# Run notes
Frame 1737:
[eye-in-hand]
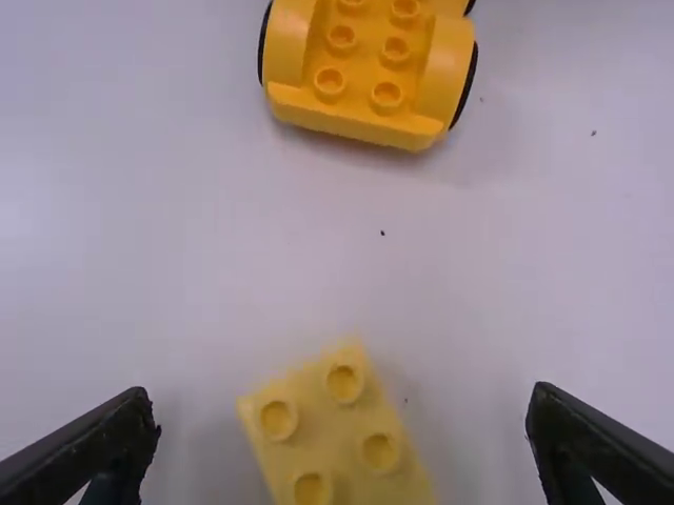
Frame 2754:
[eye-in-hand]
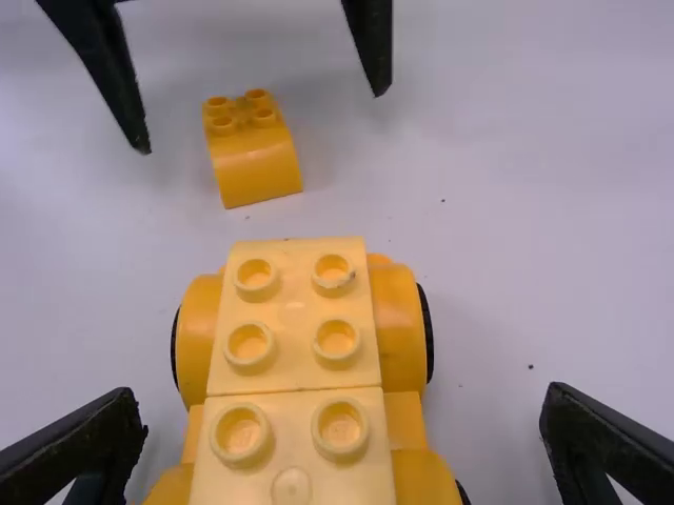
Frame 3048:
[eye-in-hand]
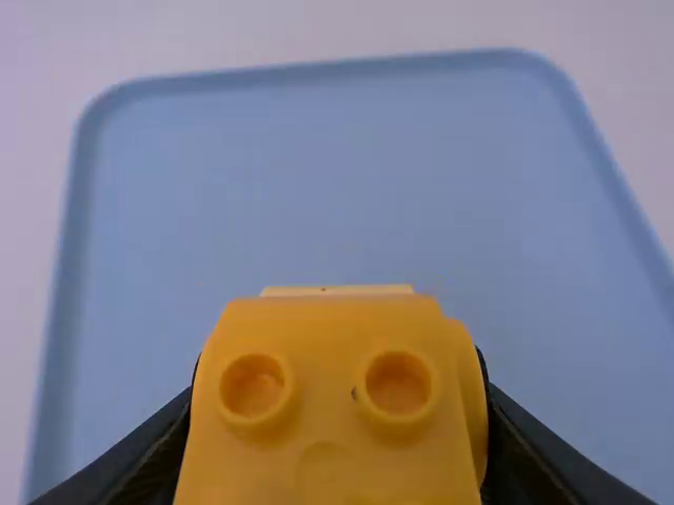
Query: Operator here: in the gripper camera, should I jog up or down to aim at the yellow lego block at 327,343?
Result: Up.
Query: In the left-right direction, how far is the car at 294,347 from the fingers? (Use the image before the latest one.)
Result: Left: 0.4 inches.
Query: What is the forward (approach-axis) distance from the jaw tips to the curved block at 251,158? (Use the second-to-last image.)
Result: 3.4 inches.
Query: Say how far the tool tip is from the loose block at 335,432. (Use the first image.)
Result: 0.2 inches.
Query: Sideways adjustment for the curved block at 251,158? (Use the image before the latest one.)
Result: Left: 1.3 inches.
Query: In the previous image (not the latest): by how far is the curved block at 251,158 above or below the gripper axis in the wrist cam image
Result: Up: 1.5 inches.
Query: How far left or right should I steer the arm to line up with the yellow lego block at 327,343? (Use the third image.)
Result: Left: 0.1 inches.
